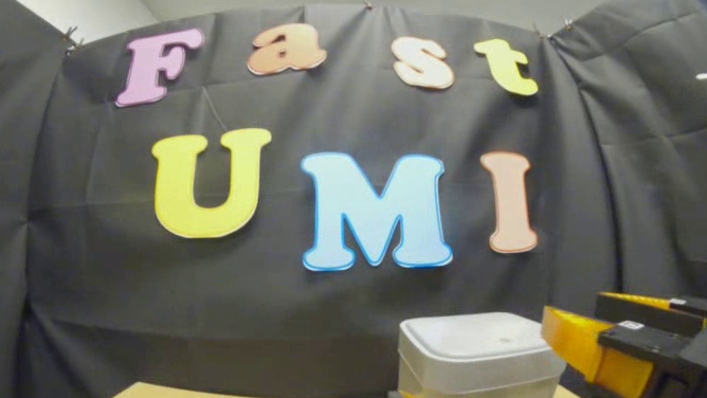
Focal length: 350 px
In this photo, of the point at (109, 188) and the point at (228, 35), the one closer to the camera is the point at (109, 188).
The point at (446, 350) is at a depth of 0.389 m.
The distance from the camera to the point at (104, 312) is 0.771 m.
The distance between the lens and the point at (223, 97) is 0.970 m.
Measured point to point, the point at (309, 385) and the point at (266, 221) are 0.532 m apart.
